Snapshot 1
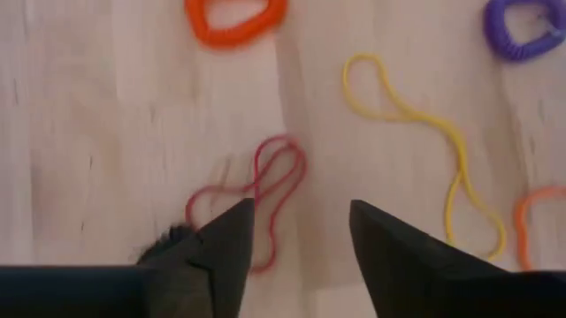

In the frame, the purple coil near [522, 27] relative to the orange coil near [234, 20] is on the right.
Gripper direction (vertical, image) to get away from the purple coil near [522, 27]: down.
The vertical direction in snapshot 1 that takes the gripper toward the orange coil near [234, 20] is up.
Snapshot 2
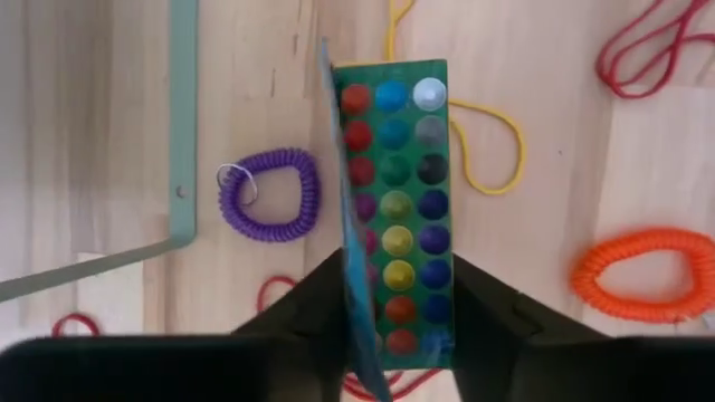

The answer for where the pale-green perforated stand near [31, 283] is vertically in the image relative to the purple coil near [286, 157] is down.
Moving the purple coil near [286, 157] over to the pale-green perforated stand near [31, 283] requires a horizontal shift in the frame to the left.
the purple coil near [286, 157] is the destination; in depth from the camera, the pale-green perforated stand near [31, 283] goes farther
